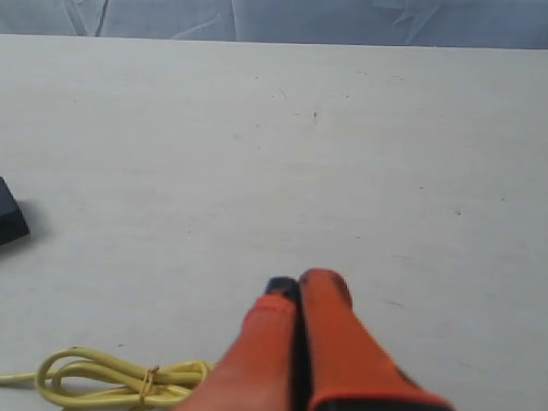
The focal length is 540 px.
Query: Distance from camera: which is greater, the point at 411,137 or the point at 248,362?
Result: the point at 411,137
Query: Of the point at 338,399 and the point at 303,266, which has the smaller depth?
Result: the point at 338,399
Query: camera to the point at 289,131 distance pls
Result: 51.0 centimetres
Query: Depth to the point at 336,409, please.
Result: 7.0 centimetres
